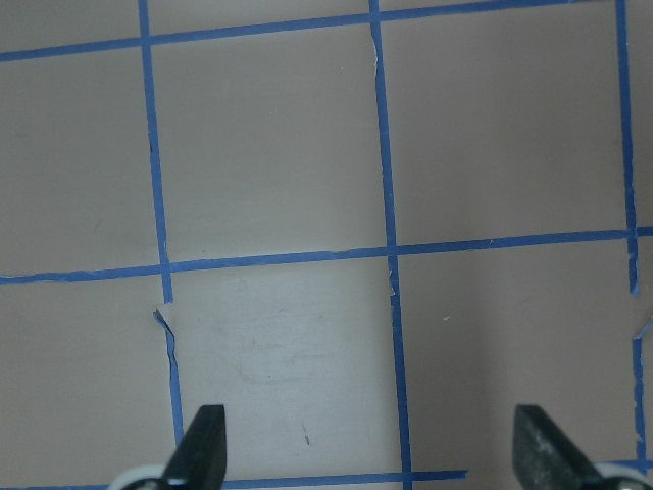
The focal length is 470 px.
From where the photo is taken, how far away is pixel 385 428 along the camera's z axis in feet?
1.632

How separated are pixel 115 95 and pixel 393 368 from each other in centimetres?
40.8

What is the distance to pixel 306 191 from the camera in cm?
48.9

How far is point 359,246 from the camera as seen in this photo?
0.489 m

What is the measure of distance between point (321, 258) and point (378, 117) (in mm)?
156

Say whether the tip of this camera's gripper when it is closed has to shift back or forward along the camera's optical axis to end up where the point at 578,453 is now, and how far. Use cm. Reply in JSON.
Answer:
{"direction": "back", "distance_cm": 4.5}

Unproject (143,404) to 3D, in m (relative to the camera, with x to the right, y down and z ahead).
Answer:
(-0.203, 0.174, 0.510)

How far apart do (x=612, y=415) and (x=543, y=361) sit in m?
0.091

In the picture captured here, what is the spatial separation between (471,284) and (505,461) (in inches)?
7.50

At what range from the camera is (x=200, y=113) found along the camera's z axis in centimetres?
49.2

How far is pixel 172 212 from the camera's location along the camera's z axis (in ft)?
1.635

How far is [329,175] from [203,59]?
0.177m

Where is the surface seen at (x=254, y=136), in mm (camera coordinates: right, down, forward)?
(-79, -112, 490)

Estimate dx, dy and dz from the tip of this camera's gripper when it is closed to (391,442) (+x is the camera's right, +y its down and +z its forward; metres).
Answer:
(0.052, 0.151, 0.337)

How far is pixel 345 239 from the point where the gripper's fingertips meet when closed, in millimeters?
335

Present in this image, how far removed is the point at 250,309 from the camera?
0.499 meters

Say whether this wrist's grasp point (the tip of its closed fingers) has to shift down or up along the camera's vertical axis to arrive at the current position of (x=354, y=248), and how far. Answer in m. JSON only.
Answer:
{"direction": "up", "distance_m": 0.054}

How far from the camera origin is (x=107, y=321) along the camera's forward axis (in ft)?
1.666

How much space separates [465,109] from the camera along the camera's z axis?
478mm

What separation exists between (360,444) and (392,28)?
433 millimetres

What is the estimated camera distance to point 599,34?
0.468 m

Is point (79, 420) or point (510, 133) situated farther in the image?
point (79, 420)

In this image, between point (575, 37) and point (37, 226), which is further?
point (37, 226)

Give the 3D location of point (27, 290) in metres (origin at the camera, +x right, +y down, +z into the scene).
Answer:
(-0.330, 0.050, 0.511)
